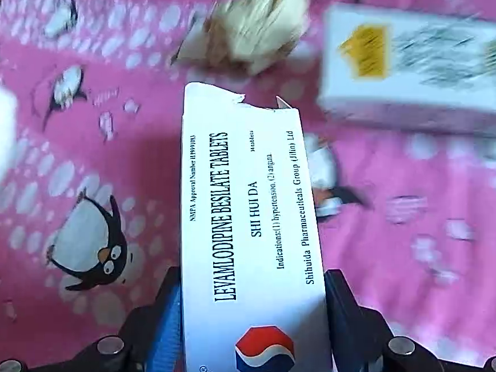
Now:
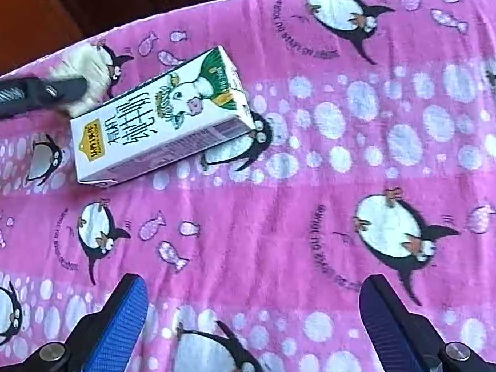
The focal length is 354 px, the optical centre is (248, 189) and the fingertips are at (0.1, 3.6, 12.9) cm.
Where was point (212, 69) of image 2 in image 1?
out of view
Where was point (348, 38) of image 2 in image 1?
out of view
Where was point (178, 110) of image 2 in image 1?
out of view
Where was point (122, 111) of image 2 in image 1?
[426, 38]
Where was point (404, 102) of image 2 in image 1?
out of view
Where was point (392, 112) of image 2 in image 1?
out of view
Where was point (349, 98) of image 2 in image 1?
out of view
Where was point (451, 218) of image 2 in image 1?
out of view
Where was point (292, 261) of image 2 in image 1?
out of view
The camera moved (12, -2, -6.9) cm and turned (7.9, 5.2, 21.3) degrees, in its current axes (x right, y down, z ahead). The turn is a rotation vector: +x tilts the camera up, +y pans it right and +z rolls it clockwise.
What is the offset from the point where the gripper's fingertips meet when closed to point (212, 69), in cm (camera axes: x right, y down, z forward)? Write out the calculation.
In image 1: out of view, so can't triangulate
Depth ≈ 19.7 cm
Right of the camera ≈ -2.1 cm
Down from the camera ≈ -7.0 cm
Offset = (right, down, depth) − fingertips = (-2.1, -7.0, 19.7) − (0.1, 3.6, 12.9) = (-2.2, -10.6, 6.8) cm
Would closing now pinch that exact spot? no
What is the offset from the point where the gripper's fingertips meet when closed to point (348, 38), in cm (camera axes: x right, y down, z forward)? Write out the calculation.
In image 1: out of view, so can't triangulate
Depth ≈ 20.1 cm
Right of the camera ≈ 6.3 cm
Down from the camera ≈ -9.5 cm
Offset = (right, down, depth) − fingertips = (6.3, -9.5, 20.1) − (0.1, 3.6, 12.9) = (6.2, -13.1, 7.2) cm
Would closing now pinch that exact spot? no
